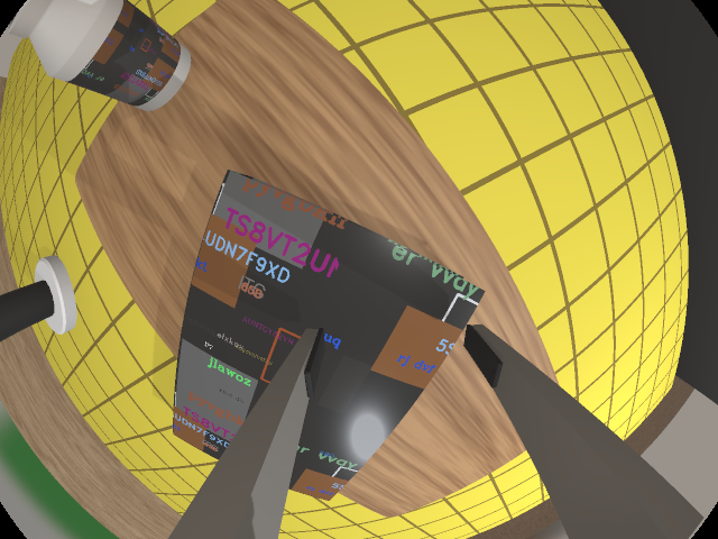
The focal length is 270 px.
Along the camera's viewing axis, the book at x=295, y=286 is 128 millimeters out.
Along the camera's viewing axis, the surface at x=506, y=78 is 131 millimeters out.
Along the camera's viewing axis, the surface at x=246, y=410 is 145 millimeters out.
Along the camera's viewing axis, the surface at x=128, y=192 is 146 millimeters out.
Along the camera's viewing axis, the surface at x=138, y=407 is 191 millimeters out.
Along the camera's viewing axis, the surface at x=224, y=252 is 124 millimeters out.
